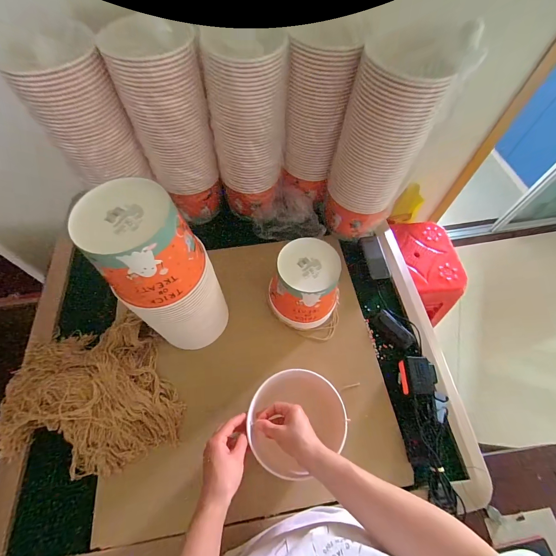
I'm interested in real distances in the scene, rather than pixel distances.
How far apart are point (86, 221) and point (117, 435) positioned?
16.48 inches

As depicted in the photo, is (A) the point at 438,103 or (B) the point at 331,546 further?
(A) the point at 438,103

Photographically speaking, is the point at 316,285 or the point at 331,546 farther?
the point at 316,285

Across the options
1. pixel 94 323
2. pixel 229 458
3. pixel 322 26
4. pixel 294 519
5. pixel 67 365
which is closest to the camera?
pixel 229 458

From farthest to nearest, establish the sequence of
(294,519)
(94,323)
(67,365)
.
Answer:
1. (94,323)
2. (67,365)
3. (294,519)

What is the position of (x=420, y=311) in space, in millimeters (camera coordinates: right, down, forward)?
(355, 83, 717)

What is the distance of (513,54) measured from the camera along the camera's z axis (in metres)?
0.915

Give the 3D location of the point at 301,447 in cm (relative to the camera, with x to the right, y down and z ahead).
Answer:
(3.5, 24.9, 42.3)

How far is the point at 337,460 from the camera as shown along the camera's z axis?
1.333 feet

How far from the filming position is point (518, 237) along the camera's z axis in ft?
7.425

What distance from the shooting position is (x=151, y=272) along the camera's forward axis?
38.7 centimetres

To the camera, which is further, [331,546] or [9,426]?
[9,426]

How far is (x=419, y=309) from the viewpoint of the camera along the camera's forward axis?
0.718m

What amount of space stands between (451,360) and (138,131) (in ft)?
5.475

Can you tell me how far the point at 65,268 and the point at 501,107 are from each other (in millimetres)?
1461

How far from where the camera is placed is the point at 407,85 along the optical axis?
0.486 m

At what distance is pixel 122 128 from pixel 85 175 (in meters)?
0.134

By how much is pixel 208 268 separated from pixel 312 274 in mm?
207

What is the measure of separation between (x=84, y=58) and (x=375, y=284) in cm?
73.8

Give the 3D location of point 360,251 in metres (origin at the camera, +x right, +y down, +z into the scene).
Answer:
(0.221, -0.070, 0.767)

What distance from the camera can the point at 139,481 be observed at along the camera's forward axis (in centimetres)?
54.4

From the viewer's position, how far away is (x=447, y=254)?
994 millimetres

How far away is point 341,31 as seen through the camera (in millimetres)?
504
